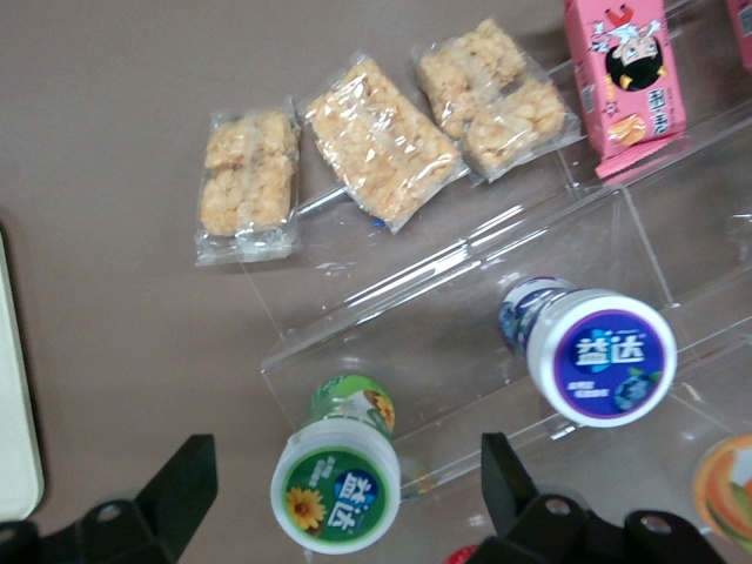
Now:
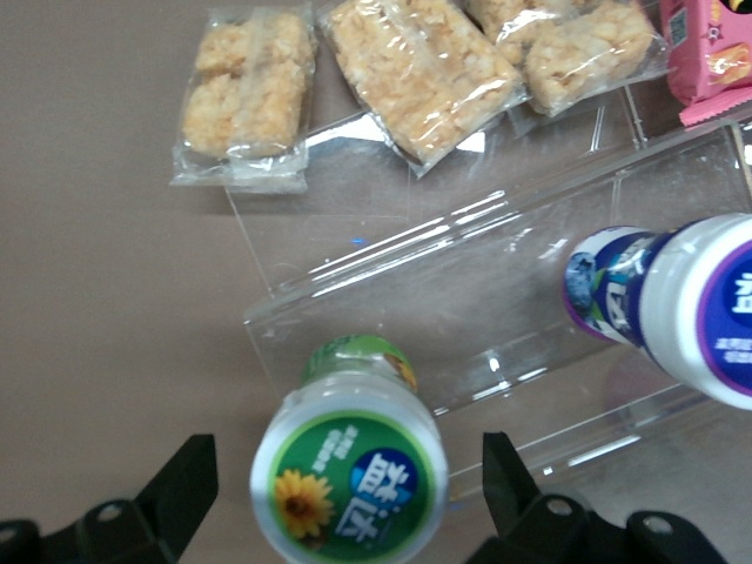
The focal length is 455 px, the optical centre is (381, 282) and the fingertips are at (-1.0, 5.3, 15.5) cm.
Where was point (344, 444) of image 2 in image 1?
[327, 468]
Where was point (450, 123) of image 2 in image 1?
[408, 196]
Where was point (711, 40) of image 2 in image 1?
[609, 114]
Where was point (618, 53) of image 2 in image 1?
[537, 129]
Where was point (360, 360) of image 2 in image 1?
[342, 402]
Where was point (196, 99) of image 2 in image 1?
[208, 192]
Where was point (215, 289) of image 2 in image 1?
[238, 335]
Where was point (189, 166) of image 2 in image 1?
[209, 247]
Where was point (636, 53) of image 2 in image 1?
[551, 128]
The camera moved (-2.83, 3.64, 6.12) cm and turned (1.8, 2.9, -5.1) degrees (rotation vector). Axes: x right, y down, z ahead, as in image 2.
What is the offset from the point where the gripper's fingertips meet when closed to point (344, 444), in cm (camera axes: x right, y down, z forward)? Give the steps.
Match in image 1: (327, 468)
Lens distortion: small
Without the rotation = (327, 468) rotated by (-1.8, -2.9, 5.1) degrees = (285, 480)
Disparity in x = 285 - 344 = -59 px
Pixels from centre = 285 - 381 = -96 px
Depth = (focal length * move right - pixels from centre * move ahead) / disparity = (455 * (-2.83) - (-96) * 6.12) / (-59) = (-1287.65 - (-587.52)) / (-59) = -700.13 / (-59) = 11.9 cm
Right of the camera = (x - centre x) * depth / focal length = (344 - 381) * 11.9 / 455 = -1.0 cm
Down from the camera = (y - centre y) * depth / focal length = (444 - 282) * 11.9 / 455 = 4.2 cm
Offset = (right, down, depth) - fingertips = (-1.0, 4.2, 11.9) - (-1.0, 5.3, 15.5) = (0.0, -1.1, -3.6) cm
Between the fingers? maybe
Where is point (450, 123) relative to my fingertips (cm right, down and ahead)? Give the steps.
Match in image 1: (408, 196)
Lens distortion: small
Without the rotation = (408, 196) rotated by (-1.8, -2.9, 5.1) degrees = (392, 213)
Disparity in y = 213 - 123 = 90 px
Pixels from centre = 213 - 282 = -69 px
Depth = (focal length * move down - pixels from centre * move ahead) / disparity = (455 * 3.64 - (-69) * 6.12) / 90 = (1656.2 - (-422.28)) / 90 = 2078.48 / 90 = 23.1 cm
Right of the camera = (x - centre x) * depth / focal length = (450 - 381) * 23.1 / 455 = 3.5 cm
Down from the camera = (y - centre y) * depth / focal length = (123 - 282) * 23.1 / 455 = -8.1 cm
Offset = (right, down, depth) - fingertips = (3.5, -8.1, 23.1) - (-1.0, 5.3, 15.5) = (4.5, -13.4, 7.6) cm
Between the fingers? no
